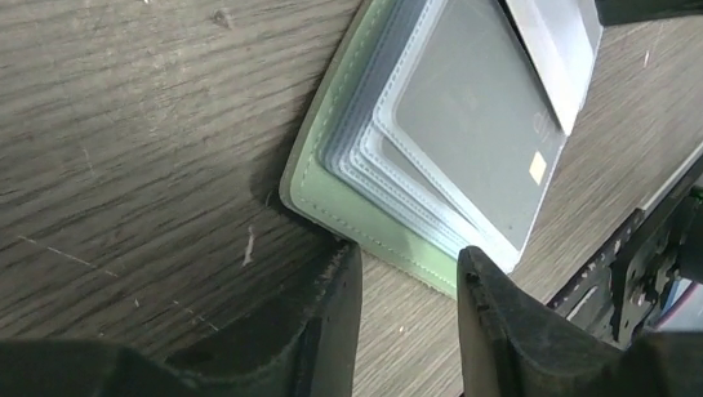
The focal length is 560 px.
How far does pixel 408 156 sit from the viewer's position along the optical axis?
0.434 ft

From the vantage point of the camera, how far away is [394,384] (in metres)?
0.188

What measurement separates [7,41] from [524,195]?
0.465ft

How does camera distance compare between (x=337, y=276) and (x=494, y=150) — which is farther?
(x=494, y=150)

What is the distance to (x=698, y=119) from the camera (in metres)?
0.365

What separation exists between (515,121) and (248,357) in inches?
4.63

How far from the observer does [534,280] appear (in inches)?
9.61

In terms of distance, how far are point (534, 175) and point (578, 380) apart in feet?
0.484

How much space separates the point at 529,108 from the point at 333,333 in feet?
0.349

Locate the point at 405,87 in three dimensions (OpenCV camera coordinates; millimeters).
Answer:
(13, -25, 126)

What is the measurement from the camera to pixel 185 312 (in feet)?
0.404

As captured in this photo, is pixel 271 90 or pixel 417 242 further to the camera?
pixel 417 242

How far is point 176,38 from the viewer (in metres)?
0.104

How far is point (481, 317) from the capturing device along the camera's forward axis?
0.292ft

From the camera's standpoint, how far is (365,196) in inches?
5.24

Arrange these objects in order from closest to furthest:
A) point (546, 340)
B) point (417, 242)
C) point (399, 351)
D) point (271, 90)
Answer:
point (546, 340) → point (271, 90) → point (417, 242) → point (399, 351)

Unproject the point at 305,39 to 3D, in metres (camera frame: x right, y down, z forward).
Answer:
(-0.010, -0.035, 0.123)

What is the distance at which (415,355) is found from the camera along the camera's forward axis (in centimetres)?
19.2

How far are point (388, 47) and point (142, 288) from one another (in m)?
0.072

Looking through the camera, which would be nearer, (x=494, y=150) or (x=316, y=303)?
(x=316, y=303)

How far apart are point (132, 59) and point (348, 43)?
0.048 meters

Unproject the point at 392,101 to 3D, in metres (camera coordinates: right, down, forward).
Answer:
(0.009, -0.022, 0.123)

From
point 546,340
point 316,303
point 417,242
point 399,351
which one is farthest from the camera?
point 399,351
